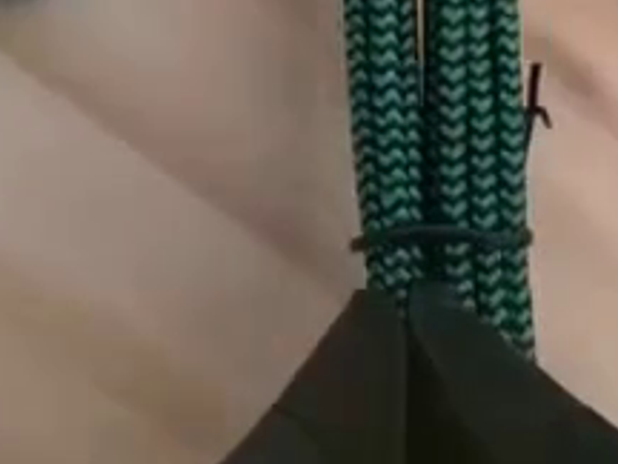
[INFO] closer one (pixel (316, 422), pixel (110, 38)): pixel (316, 422)
[INFO] direct distance pixel (284, 90)–pixel (316, 422) (cm): 7.7
[INFO] distance from camera to pixel (110, 273) (cm): 13.3
[INFO] real distance pixel (110, 38) to pixel (181, 307) (cm): 4.0
[INFO] pixel (473, 356) vs pixel (284, 90) farther: pixel (284, 90)
[INFO] pixel (181, 307) depth estimate (cm): 13.5
[INFO] distance camera to pixel (256, 38) (cm): 13.9
